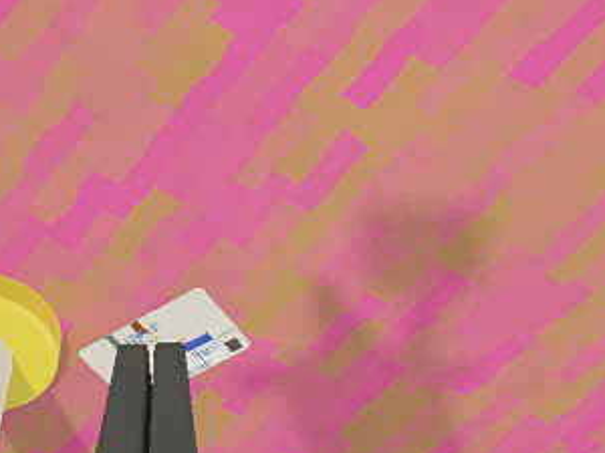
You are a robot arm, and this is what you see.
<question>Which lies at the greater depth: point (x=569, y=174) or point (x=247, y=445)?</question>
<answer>Point (x=247, y=445).</answer>
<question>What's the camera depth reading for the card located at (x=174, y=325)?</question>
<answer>Approximately 48.8 cm.</answer>
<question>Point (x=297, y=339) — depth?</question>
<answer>Approximately 50.7 cm.</answer>
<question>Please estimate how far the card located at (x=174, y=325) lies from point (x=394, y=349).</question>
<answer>Approximately 12.9 cm.</answer>
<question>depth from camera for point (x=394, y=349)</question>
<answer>Approximately 52.0 cm.</answer>
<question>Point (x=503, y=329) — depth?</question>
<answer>Approximately 52.0 cm.</answer>
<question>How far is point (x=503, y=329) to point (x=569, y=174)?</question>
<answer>Approximately 10.6 cm.</answer>
